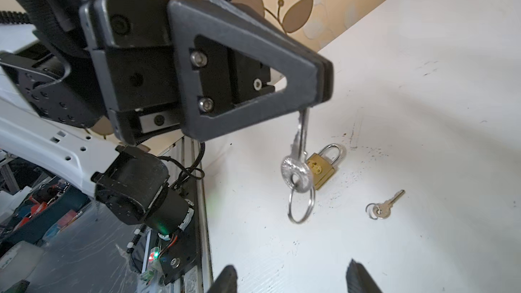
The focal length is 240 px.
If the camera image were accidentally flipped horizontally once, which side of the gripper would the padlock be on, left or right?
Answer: left
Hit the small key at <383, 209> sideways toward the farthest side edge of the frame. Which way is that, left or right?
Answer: left
